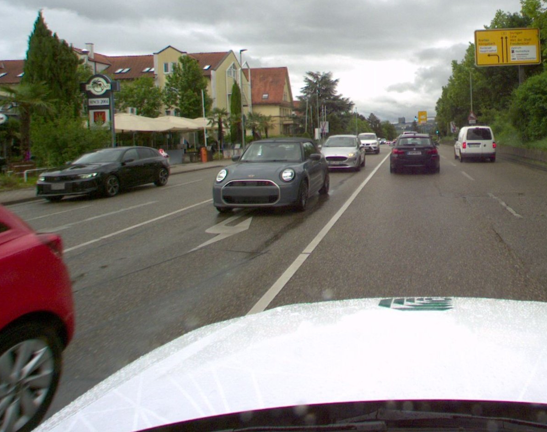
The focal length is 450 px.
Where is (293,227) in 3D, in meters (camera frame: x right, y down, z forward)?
(0.36, 0.18, 7.36)

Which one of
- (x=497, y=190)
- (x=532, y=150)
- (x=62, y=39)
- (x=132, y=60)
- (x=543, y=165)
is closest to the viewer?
(x=497, y=190)

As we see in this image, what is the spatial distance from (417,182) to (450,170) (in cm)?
402

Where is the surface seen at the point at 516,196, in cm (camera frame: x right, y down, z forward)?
(530, -28, 905)

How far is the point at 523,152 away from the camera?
2010 cm

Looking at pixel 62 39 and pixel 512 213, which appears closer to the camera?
pixel 512 213

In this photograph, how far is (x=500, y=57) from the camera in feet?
69.2

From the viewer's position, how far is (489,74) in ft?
78.4

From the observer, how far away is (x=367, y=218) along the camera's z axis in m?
7.62

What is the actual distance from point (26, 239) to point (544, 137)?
19.3 m

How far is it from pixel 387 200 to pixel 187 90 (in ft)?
159

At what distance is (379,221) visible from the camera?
7.34 m

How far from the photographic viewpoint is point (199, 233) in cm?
760

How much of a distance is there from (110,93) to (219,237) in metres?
20.2

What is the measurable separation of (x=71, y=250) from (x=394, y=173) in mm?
12879

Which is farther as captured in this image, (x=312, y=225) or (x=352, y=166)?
(x=352, y=166)

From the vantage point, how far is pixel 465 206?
27.1ft

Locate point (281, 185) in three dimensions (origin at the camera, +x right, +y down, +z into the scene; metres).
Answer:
(0.20, -0.55, 8.75)

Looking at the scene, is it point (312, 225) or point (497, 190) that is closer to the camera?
point (312, 225)

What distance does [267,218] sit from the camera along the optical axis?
8366 mm

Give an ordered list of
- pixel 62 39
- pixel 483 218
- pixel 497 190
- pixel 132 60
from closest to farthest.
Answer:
pixel 483 218 < pixel 497 190 < pixel 62 39 < pixel 132 60

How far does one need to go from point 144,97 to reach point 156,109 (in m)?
1.89

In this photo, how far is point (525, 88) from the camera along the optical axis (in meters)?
17.7
